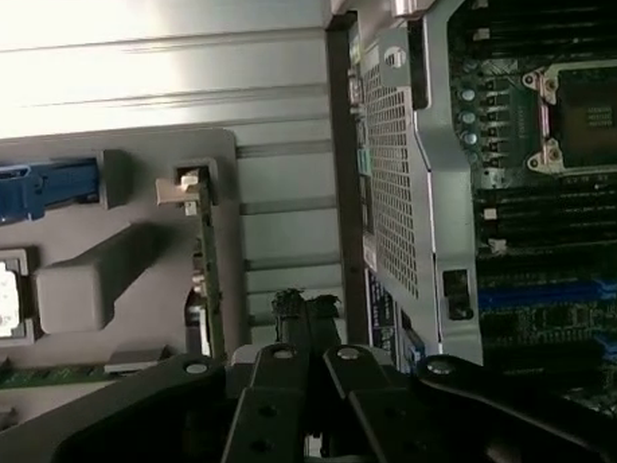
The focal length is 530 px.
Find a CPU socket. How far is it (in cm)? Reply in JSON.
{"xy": [601, 107], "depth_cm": 35.3}
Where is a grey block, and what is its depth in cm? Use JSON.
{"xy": [78, 291], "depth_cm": 22.5}
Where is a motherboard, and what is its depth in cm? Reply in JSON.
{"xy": [580, 77], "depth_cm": 35.3}
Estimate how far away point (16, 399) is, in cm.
36.3
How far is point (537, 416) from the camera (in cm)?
8.5
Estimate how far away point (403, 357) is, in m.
0.350
